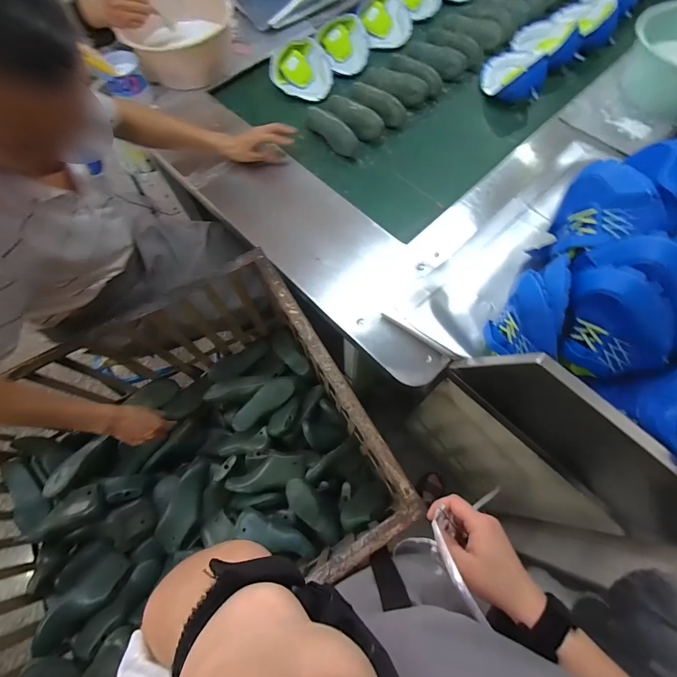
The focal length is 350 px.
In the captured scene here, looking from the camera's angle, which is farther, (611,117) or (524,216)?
(611,117)

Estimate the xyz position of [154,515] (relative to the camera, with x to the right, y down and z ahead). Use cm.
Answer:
(-46.7, 44.8, 87.7)

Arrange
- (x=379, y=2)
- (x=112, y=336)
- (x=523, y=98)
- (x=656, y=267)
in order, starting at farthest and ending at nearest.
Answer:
1. (x=379, y=2)
2. (x=523, y=98)
3. (x=112, y=336)
4. (x=656, y=267)

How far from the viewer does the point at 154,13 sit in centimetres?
95.1

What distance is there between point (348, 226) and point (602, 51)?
1.040 m

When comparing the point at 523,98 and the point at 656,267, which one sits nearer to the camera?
the point at 656,267

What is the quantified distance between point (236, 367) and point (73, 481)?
47.5 cm

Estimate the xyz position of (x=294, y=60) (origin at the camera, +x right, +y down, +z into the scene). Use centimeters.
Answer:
(-12.9, -81.7, 101.8)

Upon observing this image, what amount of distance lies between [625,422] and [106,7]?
55.17 inches

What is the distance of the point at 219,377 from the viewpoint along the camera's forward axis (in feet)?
3.468

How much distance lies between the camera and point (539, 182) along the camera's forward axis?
855 mm

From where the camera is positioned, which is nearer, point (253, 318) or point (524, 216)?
point (524, 216)

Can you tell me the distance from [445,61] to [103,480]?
1485 mm

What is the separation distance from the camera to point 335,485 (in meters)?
0.901

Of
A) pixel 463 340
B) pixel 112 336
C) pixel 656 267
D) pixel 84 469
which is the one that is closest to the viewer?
pixel 656 267

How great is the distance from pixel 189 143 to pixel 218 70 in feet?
1.216

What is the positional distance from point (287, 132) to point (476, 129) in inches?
20.67

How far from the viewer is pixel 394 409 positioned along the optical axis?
4.361ft

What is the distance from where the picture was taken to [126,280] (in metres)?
0.790

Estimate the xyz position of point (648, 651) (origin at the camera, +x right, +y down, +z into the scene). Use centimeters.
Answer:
(40.7, 41.1, 45.5)

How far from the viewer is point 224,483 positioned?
89.1 centimetres

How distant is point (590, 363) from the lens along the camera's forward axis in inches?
20.39

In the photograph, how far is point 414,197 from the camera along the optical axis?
887mm
